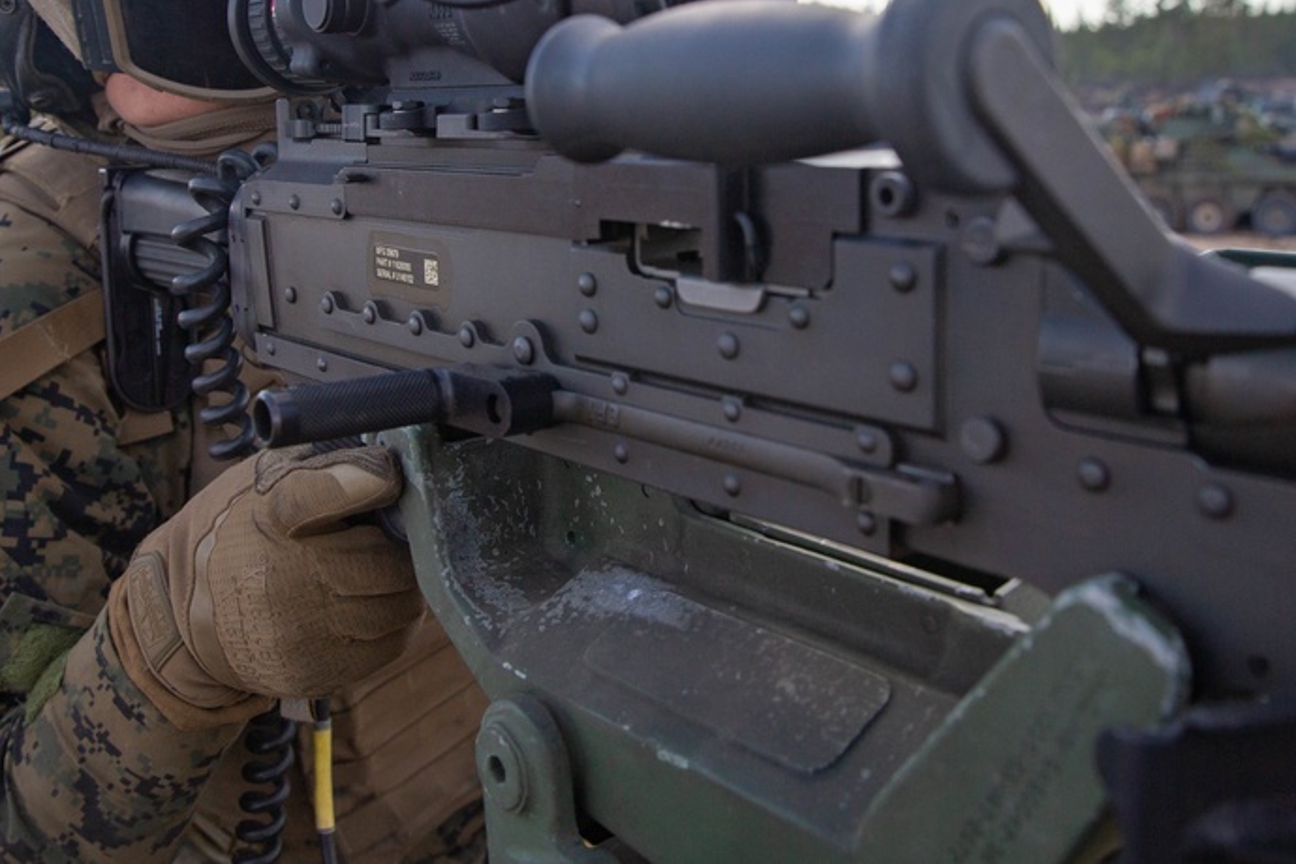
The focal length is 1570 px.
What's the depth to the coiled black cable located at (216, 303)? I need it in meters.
It's about 0.71 m away.
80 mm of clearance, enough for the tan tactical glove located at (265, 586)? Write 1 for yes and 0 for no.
0
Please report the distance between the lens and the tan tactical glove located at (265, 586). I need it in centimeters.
The camera is 59 cm from the tan tactical glove located at (265, 586).
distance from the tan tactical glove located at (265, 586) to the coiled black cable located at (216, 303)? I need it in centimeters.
16 cm or so.
